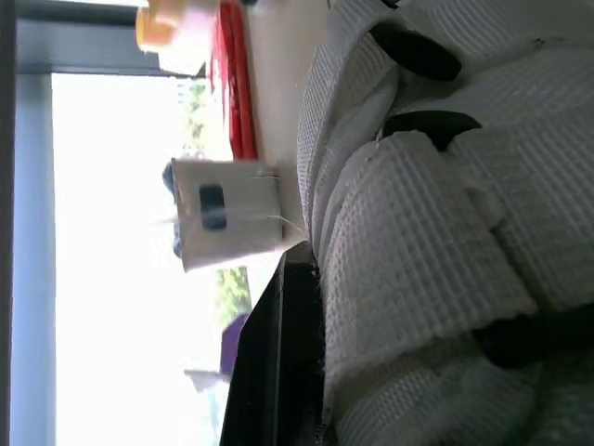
<question>Test: the white container at x=227, y=200 width greater than 200mm? Answer yes or no.</question>
<answer>no</answer>
